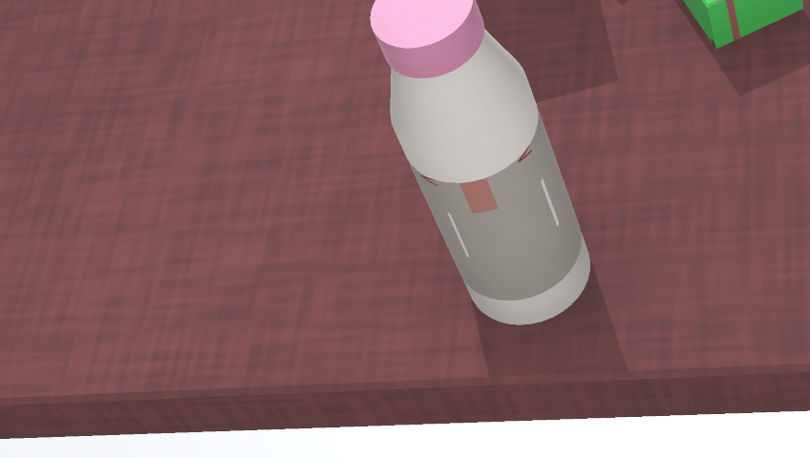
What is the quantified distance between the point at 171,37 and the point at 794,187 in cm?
26.9

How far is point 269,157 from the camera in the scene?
0.65 metres

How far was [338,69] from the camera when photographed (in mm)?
662

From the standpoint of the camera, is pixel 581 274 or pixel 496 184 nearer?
pixel 496 184

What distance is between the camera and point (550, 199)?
0.53m

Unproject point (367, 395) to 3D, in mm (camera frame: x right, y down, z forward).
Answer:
(-13, 56, 575)

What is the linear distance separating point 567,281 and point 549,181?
46 mm

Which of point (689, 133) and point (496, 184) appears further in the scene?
point (689, 133)

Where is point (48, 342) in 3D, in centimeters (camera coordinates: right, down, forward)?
(-13.0, 4.1, 62.2)

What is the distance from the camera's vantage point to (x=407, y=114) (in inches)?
19.49

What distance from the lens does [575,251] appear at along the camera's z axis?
0.56 m

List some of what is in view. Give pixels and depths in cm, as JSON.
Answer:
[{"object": "bottle", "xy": [481, 158], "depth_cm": 49.8}]

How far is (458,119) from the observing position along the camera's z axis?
0.49 meters

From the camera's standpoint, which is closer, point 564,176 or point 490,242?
point 490,242

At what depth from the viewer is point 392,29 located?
47.5 cm

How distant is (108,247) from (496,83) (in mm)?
211

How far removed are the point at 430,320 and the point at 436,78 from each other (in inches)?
4.83

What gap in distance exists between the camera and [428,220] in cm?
60.5
